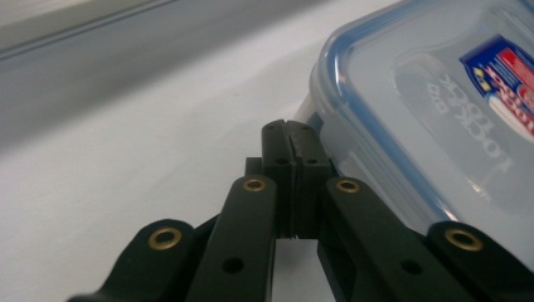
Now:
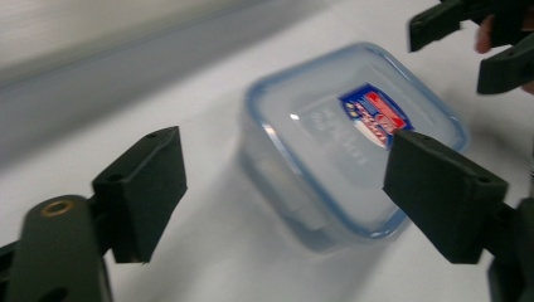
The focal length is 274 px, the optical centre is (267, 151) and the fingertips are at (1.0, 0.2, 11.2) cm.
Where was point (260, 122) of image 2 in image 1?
[346, 95]
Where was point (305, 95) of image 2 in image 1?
[412, 53]
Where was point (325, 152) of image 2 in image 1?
[449, 149]
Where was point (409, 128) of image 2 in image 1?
out of view
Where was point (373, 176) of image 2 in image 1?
[524, 192]
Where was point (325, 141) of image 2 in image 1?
[448, 131]
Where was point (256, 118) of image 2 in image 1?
[340, 88]
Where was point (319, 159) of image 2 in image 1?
[440, 159]
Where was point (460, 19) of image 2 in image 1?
out of view
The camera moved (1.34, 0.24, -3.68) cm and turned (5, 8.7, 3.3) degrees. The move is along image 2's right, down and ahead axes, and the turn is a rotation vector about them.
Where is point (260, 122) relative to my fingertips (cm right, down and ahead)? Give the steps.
Same point in image 1: (346, 95)
Lens distortion: small
Corrected for the turn = (346, 95) rotated by (-5, -8.7, -3.3) degrees = (299, 118)
Disparity in x = 299 - 260 = 39 px
Pixels from centre = 299 - 267 = 32 px
Depth = (focal length · move right - pixels from centre · move ahead) / disparity = (274 · 1.34 - 32 · (-3.68)) / 39 = (367.16 - (-117.76)) / 39 = 484.92 / 39 = 12.4 cm
Right of the camera = (x - centre x) · depth / focal length = (260 - 267) · 12.4 / 274 = -0.3 cm
Down from the camera = (y - centre y) · depth / focal length = (122 - 151) · 12.4 / 274 = -1.3 cm
From the fingertips = (right, down, depth) - fingertips = (-0.3, -1.3, 12.4) - (1.0, 0.2, 11.2) = (-1.3, -1.5, 1.2) cm
Between the fingers? no
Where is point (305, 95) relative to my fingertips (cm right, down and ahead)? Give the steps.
Same point in image 1: (412, 53)
Lens distortion: small
Corrected for the turn = (412, 53) rotated by (-5, -8.7, -3.3) degrees = (355, 78)
Disparity in x = 355 - 305 = 50 px
Pixels from centre = 355 - 267 = 88 px
Depth = (focal length · move right - pixels from centre · move ahead) / disparity = (274 · 1.34 - 88 · (-3.68)) / 50 = (367.16 - (-323.84)) / 50 = 691 / 50 = 13.8 cm
Right of the camera = (x - centre x) · depth / focal length = (305 - 267) · 13.8 / 274 = 1.9 cm
Down from the camera = (y - centre y) · depth / focal length = (95 - 151) · 13.8 / 274 = -2.8 cm
From the fingertips = (right, down, depth) - fingertips = (1.9, -2.8, 13.8) - (1.0, 0.2, 11.2) = (0.9, -3.0, 2.6) cm
Between the fingers? no
